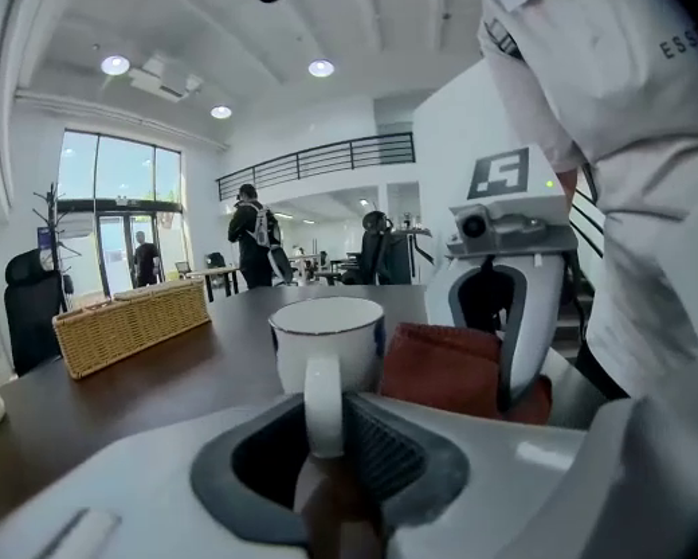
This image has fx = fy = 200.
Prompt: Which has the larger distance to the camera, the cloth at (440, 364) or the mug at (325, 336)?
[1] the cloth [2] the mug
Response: 2

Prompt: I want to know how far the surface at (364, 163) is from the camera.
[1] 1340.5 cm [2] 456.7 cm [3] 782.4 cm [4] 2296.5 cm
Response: 2

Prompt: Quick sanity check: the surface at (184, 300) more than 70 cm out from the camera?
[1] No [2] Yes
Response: 1

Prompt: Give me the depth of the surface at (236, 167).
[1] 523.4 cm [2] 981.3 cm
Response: 1

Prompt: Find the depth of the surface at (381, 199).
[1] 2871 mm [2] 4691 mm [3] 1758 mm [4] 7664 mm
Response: 2

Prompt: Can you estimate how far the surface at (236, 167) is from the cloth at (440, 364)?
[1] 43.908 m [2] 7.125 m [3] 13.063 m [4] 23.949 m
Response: 2

